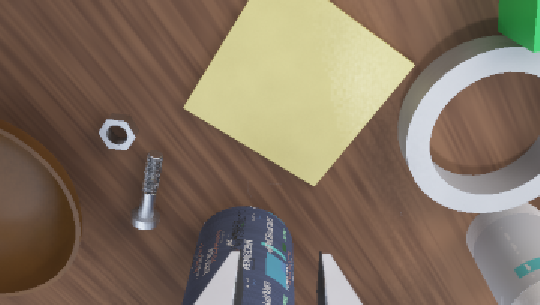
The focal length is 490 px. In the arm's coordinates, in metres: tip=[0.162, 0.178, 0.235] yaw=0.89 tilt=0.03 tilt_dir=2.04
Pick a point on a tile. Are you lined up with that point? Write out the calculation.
Tile: at (296, 77)
Spot straight below the gripper: (281, 93)
Error right in the image ≈ 0.009 m
Error up in the image ≈ 0.010 m
Image right, in the arm's axes = (cos(yaw), sin(yaw)) = (cos(0.89), sin(0.89)) = (0.629, 0.777)
Image up, in the arm's axes = (-sin(yaw), cos(yaw)) = (-0.777, 0.629)
Move = error right · image right + error up · image up = 0.009 · (0.629, 0.777) + 0.010 · (-0.777, 0.629) = (-0.002, 0.013) m
Goal = tip + move = (0.162, 0.178) + (-0.002, 0.013) = (0.160, 0.191) m
Length of the move = √((-0.002)² + 0.013²) = 0.013 m
Lined up (within 0.02 m)? 0.013 < 0.02, so yes
